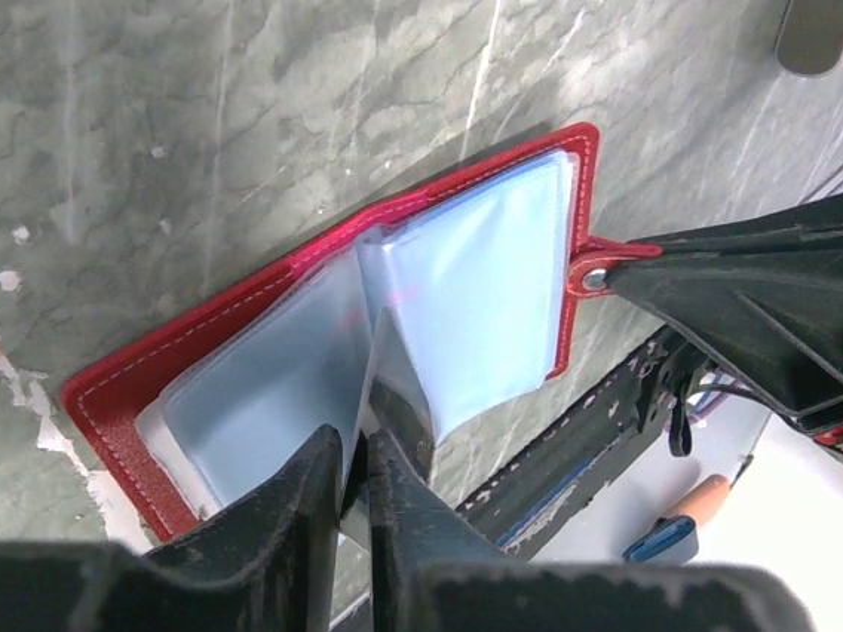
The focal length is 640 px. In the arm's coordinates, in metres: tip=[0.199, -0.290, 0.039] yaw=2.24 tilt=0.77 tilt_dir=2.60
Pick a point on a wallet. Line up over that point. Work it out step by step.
Wallet: pixel (190, 408)
Spot straight below the gripper: (288, 383)
Error right in the picture ≈ -0.025 m
Error up in the picture ≈ 0.005 m (measured in the arm's xy plane; from this camera angle, the point appears below the landing spot)
Picture right, in the arm's axes = (cos(yaw), sin(yaw)) = (cos(2.24), sin(2.24)) = (-0.620, 0.784)
Picture up, in the arm's axes = (-sin(yaw), cos(yaw)) = (-0.784, -0.620)
Move = error right × picture right + error up × picture up = -0.025 × (-0.620, 0.784) + 0.005 × (-0.784, -0.620) = (0.012, -0.023) m
Target = tip + move = (0.199, -0.290) + (0.012, -0.023) = (0.211, -0.313) m
Length of the move = √(0.012² + (-0.023)²) = 0.026 m
Lined up to begin with (within 0.02 m)? 0.026 ≥ 0.02, so no
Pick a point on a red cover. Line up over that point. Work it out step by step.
Red cover: pixel (116, 386)
Spot straight below the gripper: (288, 383)
Error right in the picture ≈ -0.039 m
Error up in the picture ≈ 0.015 m
Picture right, in the arm's axes = (cos(yaw), sin(yaw)) = (cos(2.24), sin(2.24)) = (-0.620, 0.784)
Picture up, in the arm's axes = (-sin(yaw), cos(yaw)) = (-0.784, -0.620)
Move = error right × picture right + error up × picture up = -0.039 × (-0.620, 0.784) + 0.015 × (-0.784, -0.620) = (0.012, -0.040) m
Target = tip + move = (0.199, -0.290) + (0.012, -0.040) = (0.211, -0.330) m
Length of the move = √(0.012² + (-0.040)²) = 0.042 m
Lined up to begin with (within 0.02 m)? 0.042 ≥ 0.02, so no
